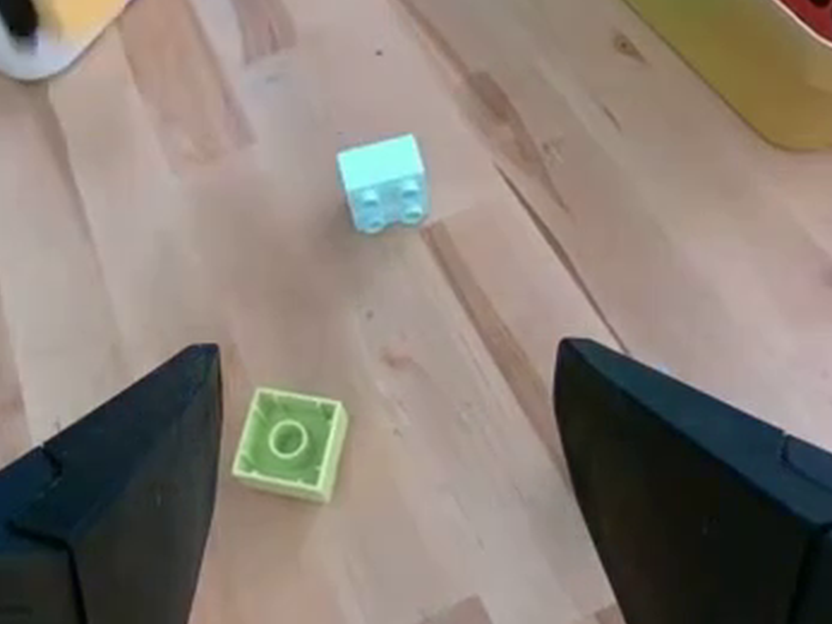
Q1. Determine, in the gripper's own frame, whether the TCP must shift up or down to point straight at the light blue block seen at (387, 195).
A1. It's down in the gripper's frame.

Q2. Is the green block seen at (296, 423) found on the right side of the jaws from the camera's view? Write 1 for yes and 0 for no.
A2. 0

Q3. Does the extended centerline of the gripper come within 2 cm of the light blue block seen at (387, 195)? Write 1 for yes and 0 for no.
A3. 0

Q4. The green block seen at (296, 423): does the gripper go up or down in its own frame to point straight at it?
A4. Move down.

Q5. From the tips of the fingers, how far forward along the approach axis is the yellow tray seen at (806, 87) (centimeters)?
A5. Around 19 cm to go.

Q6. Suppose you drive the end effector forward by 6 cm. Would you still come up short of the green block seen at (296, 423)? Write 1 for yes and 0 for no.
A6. 1

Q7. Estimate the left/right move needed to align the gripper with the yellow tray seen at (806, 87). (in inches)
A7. Should be 6 in right.

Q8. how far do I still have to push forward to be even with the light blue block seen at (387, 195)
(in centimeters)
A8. 20 cm.

